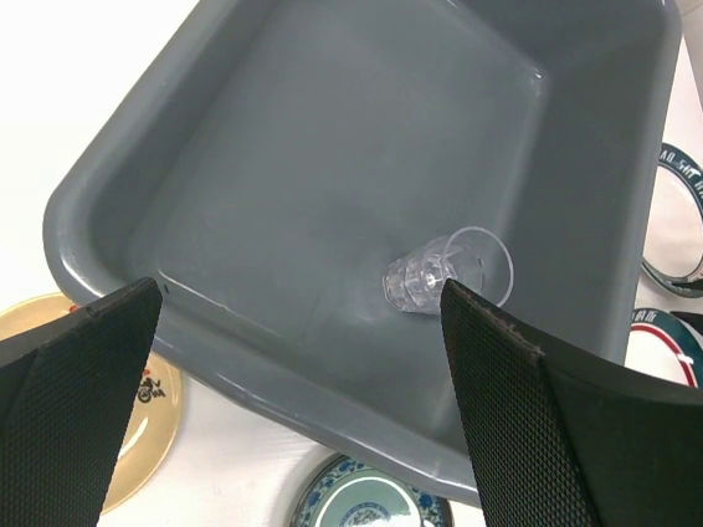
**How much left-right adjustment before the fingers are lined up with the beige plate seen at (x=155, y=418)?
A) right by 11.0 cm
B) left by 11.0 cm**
B

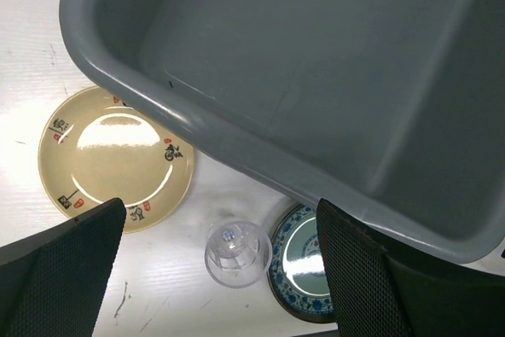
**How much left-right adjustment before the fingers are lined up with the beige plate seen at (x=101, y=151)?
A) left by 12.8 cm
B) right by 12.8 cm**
A

